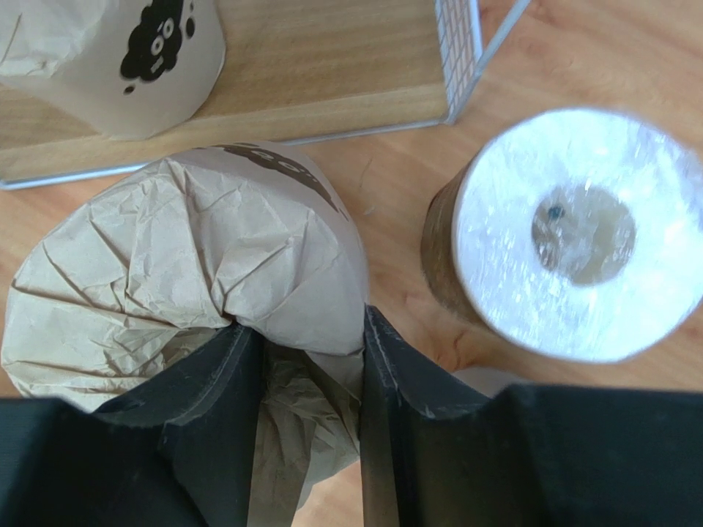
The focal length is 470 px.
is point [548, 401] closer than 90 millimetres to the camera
Yes
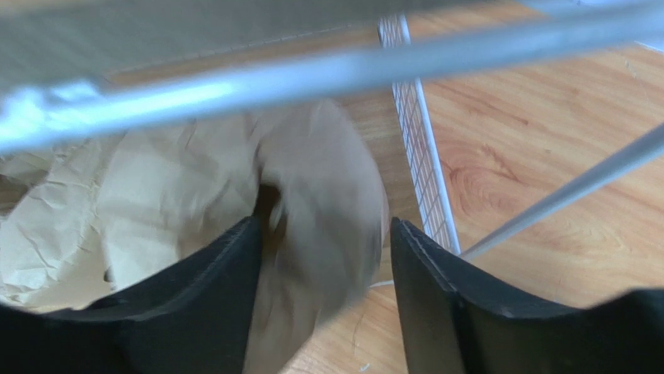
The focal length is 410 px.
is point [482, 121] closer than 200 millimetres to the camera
No
